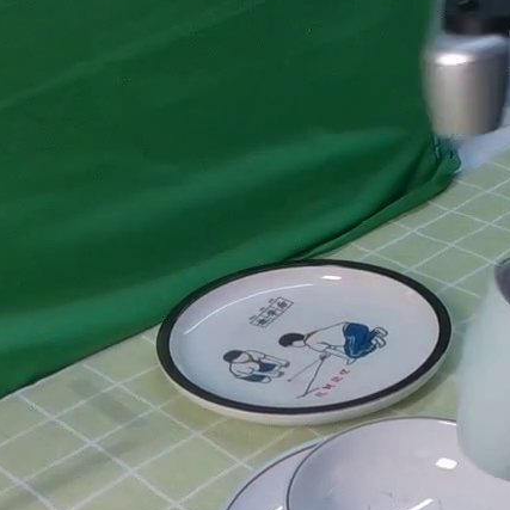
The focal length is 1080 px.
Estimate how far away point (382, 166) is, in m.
0.85
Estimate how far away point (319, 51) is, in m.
0.77
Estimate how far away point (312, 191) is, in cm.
81.3
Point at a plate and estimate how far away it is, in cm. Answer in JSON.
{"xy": [302, 342], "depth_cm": 71.3}
